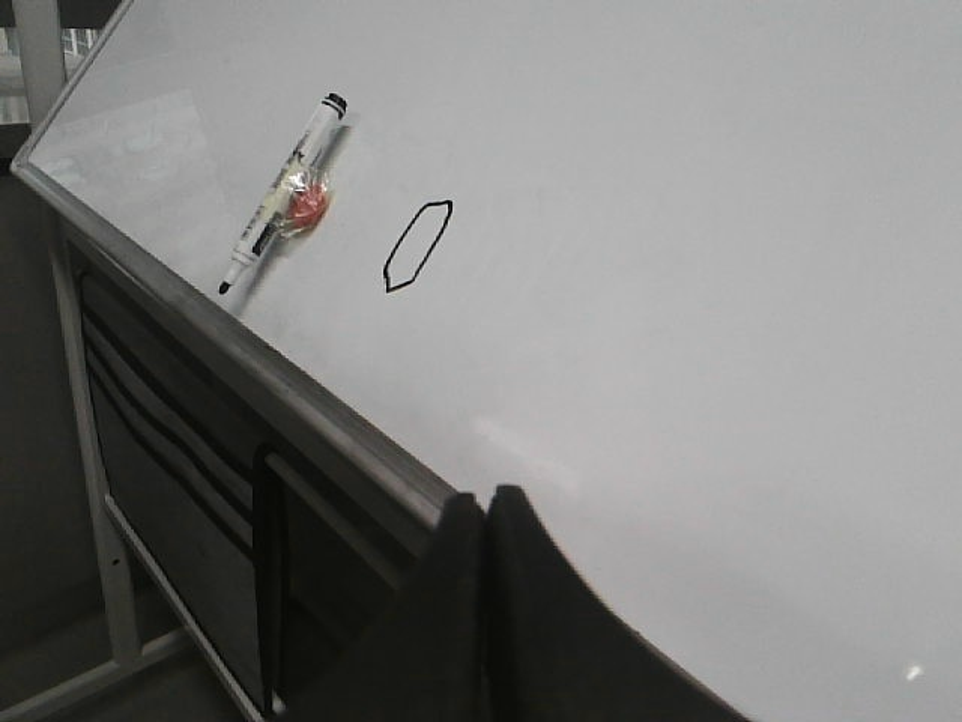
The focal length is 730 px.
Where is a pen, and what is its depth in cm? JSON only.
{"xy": [262, 229], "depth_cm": 43.6}
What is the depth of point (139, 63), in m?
0.670
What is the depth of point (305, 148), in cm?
44.3
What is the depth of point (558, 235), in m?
0.342
